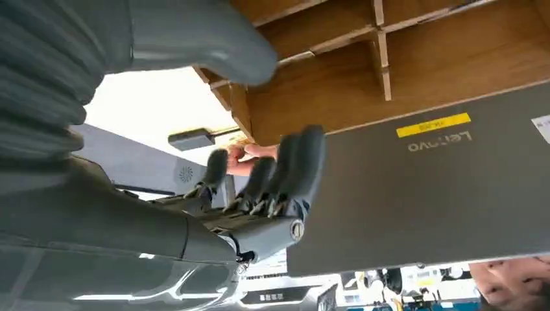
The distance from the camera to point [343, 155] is 336 mm.
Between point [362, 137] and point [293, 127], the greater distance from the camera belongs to point [362, 137].
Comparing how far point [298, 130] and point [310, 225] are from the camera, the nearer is point [298, 130].
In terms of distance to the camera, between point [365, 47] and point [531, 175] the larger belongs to point [531, 175].
